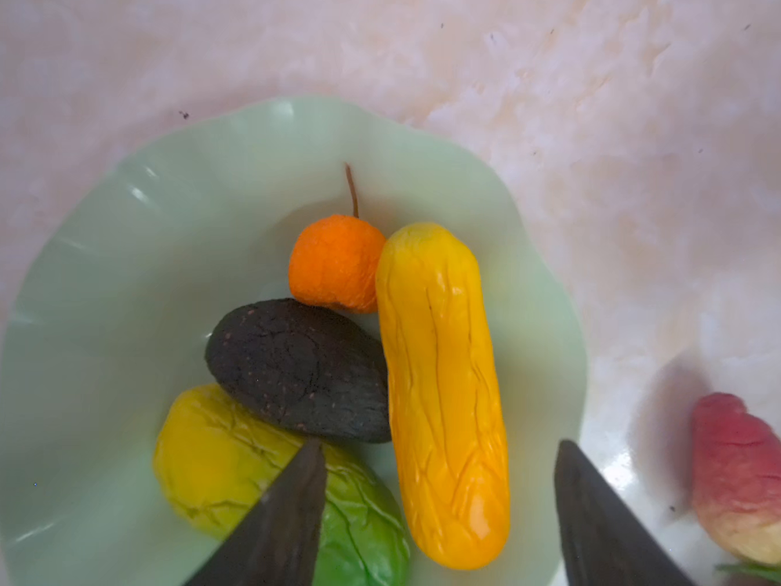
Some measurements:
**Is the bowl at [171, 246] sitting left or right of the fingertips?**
Aligning the TCP with the bowl at [171, 246] requires a shift to the left.

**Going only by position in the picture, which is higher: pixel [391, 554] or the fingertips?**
The fingertips are higher in the picture.

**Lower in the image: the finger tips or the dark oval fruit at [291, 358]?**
The finger tips are lower in the image.

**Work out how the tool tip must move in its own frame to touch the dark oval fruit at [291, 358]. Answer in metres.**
In the gripper's frame, the offset from the fingertips to the dark oval fruit at [291, 358] is 0.058 m left, 0.023 m down and 0.061 m forward.

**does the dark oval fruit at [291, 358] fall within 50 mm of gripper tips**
no

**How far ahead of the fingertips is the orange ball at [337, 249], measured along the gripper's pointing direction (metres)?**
The approach-axis offset between the TCP and the orange ball at [337, 249] is 0.088 m.

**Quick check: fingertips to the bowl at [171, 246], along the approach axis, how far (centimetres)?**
Measured along the approach axis, the fingertips are short of the bowl at [171, 246] by 9.6 cm.

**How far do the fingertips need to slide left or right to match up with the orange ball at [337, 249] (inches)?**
Taken left-right from the claw, the orange ball at [337, 249] is located 1.6 in left.

